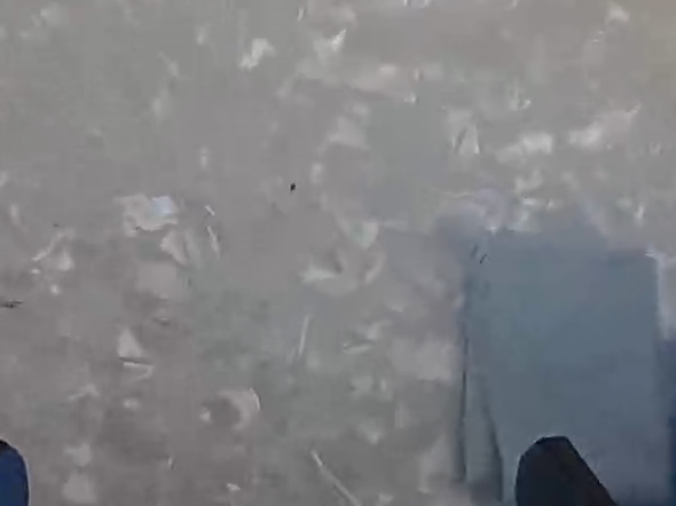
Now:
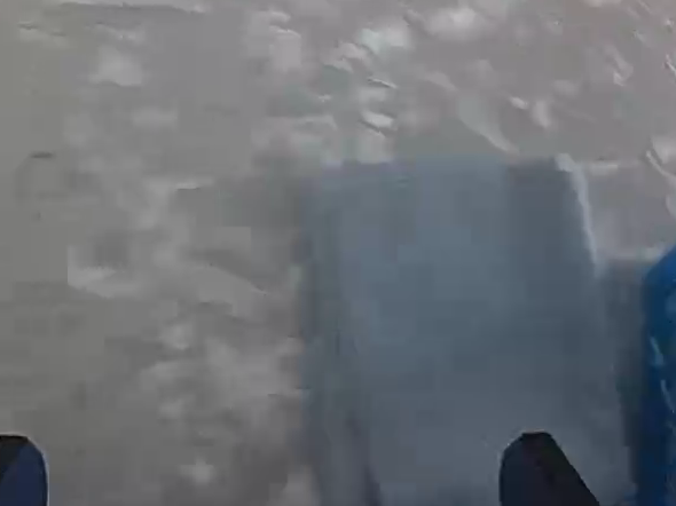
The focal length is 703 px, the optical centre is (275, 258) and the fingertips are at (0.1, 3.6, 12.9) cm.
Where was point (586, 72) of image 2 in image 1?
out of view
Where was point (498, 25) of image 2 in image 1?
[616, 144]
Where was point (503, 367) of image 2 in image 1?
[578, 396]
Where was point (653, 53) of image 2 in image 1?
out of view
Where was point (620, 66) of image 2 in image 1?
out of view
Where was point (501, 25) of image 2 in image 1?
[617, 145]
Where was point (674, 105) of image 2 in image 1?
out of view
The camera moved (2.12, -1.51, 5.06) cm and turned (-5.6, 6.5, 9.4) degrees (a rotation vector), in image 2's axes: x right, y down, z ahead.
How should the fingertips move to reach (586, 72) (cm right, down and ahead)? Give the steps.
Match in image 1: out of view, so can't triangulate
Depth ≈ 13.6 cm
Right of the camera ≈ 6.6 cm
Down from the camera ≈ -4.0 cm
Offset = (right, down, depth) − fingertips = (6.6, -4.0, 13.6) − (0.1, 3.6, 12.9) = (6.5, -7.6, 0.7) cm
Between the fingers? no
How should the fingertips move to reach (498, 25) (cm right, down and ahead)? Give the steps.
Match in image 1: (616, 144)
Lens distortion: too large to triangulate
Depth ≈ 13.4 cm
Right of the camera ≈ 4.6 cm
Down from the camera ≈ -4.8 cm
Offset = (right, down, depth) − fingertips = (4.6, -4.8, 13.4) − (0.1, 3.6, 12.9) = (4.5, -8.4, 0.5) cm
Between the fingers? no
